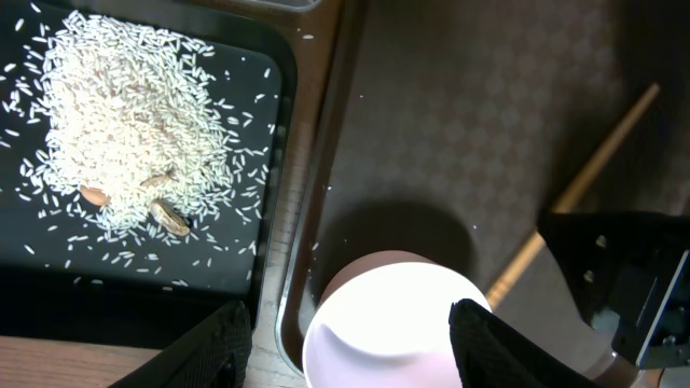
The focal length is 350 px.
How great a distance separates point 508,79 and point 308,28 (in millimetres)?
130

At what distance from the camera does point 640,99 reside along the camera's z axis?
240 mm

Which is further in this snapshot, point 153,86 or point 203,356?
point 153,86

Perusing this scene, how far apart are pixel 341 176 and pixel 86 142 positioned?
0.149m

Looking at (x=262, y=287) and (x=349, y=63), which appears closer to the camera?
(x=349, y=63)

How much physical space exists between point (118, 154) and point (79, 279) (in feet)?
0.294

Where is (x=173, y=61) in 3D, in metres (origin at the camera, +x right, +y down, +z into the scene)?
(-0.100, -0.076, 0.198)

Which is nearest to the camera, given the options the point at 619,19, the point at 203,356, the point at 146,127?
the point at 203,356

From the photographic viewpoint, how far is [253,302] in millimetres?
235

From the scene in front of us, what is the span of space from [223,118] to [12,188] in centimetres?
13.0

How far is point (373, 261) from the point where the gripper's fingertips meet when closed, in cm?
13.1

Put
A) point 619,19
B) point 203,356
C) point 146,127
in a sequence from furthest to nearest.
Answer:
point 619,19 → point 146,127 → point 203,356

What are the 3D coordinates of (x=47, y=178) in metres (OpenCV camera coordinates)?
(-0.177, -0.010, 0.205)

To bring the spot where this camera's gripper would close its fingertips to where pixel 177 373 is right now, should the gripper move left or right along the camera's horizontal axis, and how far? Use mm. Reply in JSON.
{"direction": "left", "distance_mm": 28}

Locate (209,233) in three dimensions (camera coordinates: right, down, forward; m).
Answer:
(-0.089, 0.025, 0.225)

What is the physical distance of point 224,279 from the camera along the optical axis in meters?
0.234

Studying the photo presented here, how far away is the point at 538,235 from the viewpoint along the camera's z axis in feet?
0.836

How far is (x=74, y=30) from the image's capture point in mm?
189

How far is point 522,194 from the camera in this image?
0.805ft

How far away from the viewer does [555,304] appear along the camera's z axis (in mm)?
271

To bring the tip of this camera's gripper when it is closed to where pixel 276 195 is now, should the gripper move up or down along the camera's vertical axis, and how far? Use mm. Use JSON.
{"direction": "up", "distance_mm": 33}

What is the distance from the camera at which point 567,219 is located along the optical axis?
8.62 inches

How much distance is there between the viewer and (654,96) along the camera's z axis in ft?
0.789

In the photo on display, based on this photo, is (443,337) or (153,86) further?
(443,337)

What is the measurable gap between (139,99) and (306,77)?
0.311 feet

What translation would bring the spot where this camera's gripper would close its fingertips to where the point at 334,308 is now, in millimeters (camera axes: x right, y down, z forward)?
(-8, 46, 149)

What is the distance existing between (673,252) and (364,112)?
16.5 centimetres
